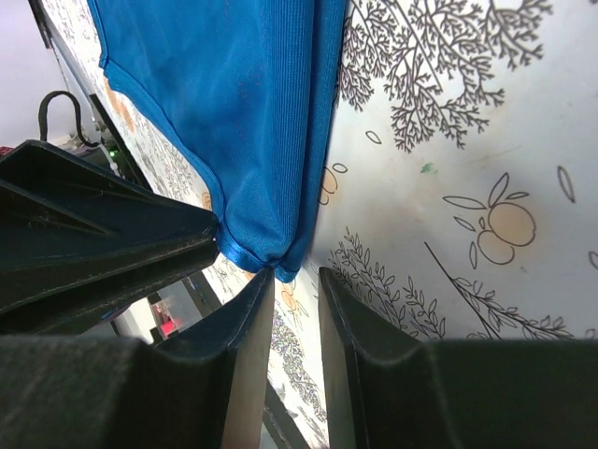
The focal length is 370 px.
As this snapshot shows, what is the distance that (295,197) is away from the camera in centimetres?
12.6

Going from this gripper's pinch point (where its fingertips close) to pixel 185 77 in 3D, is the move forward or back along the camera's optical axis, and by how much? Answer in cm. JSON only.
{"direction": "forward", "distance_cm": 3.0}

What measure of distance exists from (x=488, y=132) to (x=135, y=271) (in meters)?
0.130

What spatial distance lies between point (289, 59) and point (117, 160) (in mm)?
390

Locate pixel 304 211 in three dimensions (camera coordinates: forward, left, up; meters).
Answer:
(0.134, -0.002, 0.006)

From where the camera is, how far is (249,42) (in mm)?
122

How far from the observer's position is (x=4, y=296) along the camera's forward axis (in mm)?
115

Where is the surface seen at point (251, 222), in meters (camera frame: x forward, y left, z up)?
(0.143, 0.019, 0.003)

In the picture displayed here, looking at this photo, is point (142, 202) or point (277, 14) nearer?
point (277, 14)

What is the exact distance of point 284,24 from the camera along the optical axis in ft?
0.299

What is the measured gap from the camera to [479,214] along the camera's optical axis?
0.083 m

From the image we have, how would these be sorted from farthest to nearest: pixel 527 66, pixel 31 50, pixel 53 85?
1. pixel 53 85
2. pixel 31 50
3. pixel 527 66

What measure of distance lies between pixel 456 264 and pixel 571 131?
42 millimetres

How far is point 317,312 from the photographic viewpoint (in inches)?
6.85

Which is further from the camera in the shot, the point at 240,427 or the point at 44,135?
the point at 44,135

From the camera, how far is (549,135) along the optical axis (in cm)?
6.5

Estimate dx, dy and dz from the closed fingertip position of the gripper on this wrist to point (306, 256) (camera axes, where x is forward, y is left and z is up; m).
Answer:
(0.010, -0.004, 0.007)

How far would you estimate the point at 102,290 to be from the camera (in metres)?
0.139

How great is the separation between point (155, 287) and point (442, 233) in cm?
11.0

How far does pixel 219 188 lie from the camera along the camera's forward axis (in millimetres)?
189

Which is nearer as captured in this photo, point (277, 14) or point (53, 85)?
point (277, 14)

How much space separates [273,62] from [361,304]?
70 millimetres

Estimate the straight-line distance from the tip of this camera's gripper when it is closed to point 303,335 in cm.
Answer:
6.5

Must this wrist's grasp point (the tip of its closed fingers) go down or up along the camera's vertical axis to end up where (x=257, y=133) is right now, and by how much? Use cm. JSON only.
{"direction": "up", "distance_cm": 5.6}

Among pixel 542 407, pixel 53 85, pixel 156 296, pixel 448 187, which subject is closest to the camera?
pixel 542 407

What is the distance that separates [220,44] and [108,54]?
17.5cm

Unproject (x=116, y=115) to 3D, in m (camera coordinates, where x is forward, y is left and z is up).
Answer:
(0.379, 0.190, 0.117)
